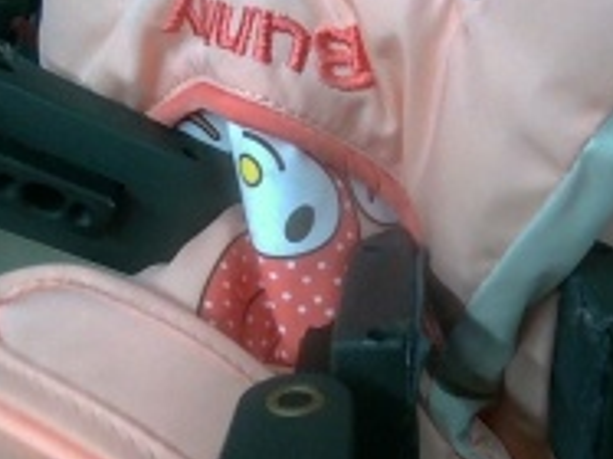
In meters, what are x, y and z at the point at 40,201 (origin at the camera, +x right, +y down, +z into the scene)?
(-0.038, -0.004, 0.112)

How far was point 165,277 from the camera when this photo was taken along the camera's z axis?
99 millimetres

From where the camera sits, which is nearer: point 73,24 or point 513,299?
point 513,299

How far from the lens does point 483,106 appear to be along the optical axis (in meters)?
0.08

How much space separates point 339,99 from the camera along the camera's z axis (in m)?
0.09

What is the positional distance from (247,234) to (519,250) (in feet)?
0.12

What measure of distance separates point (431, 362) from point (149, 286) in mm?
39

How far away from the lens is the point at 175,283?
99 millimetres

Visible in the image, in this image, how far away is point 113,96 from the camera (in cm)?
9.9

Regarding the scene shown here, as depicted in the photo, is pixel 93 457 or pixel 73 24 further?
pixel 73 24

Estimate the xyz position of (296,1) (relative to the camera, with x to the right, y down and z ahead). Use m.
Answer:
(-0.001, -0.029, 0.092)

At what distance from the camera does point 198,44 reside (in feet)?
0.31

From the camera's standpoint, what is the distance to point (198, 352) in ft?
0.31

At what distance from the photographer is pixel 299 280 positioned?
95 mm

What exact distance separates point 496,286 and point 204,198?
39 millimetres

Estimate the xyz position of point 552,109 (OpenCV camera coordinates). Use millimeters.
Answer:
(28, -13, 78)

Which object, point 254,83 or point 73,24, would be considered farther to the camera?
point 73,24

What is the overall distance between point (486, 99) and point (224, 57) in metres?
0.03

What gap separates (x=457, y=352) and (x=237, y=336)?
29mm

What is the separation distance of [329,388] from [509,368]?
1.40 inches

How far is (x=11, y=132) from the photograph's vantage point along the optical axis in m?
0.11
